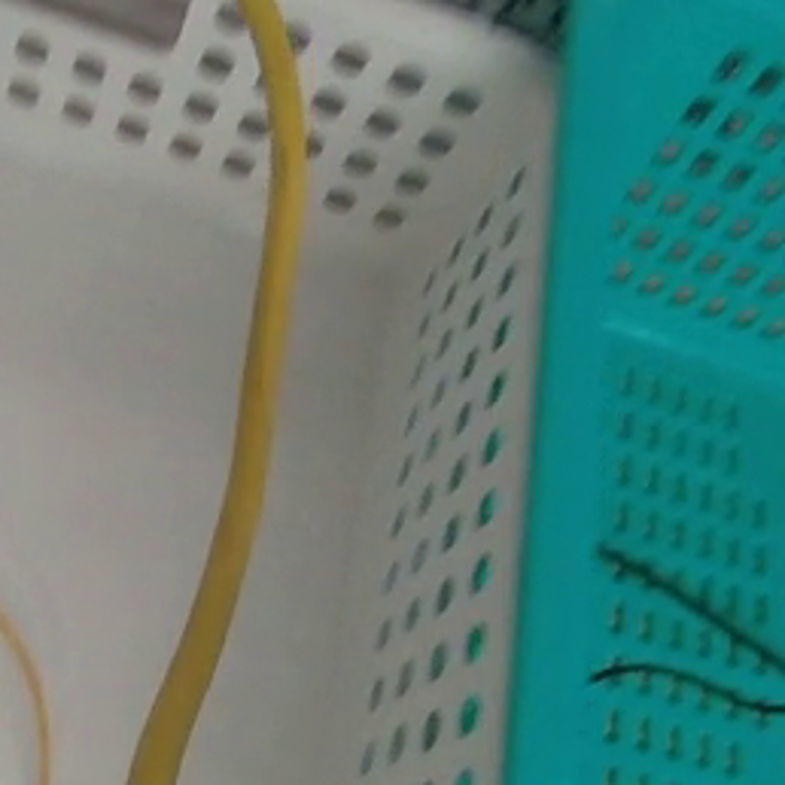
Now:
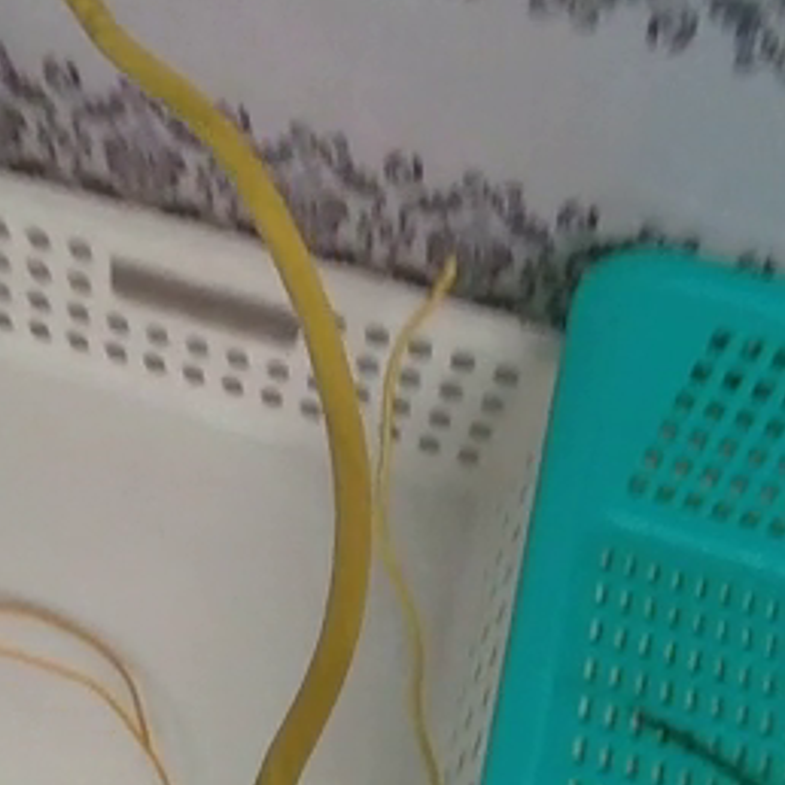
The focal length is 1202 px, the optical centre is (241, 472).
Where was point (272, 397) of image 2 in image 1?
[133, 128]
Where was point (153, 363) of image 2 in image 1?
out of view
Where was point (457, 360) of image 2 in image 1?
[400, 78]
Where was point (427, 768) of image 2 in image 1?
[347, 620]
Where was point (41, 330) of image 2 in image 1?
out of view
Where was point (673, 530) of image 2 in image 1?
[622, 320]
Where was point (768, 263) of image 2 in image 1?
out of view
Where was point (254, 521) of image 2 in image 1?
[109, 299]
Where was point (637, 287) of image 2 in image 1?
out of view
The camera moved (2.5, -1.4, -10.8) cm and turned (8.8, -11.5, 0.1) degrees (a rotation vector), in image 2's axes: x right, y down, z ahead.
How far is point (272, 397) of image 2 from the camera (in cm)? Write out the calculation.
In image 1: (133, 128)
Lens distortion: small
Without the rotation = (133, 128) rotated by (-8.8, 11.5, -0.1) degrees = (375, 321)
Disparity in x = 375 - 272 = 103 px
Pixels from centre = 375 - 241 = 134 px
Depth = (focal length * move right - pixels from centre * move ahead) / disparity = (1202 * 2.5 - 134 * (-10.8)) / 103 = (3005 - (-1447.2)) / 103 = 4452.2 / 103 = 43.2 cm
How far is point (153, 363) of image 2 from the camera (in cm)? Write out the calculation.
In image 1: out of view, so can't triangulate
Depth ~ 43.8 cm
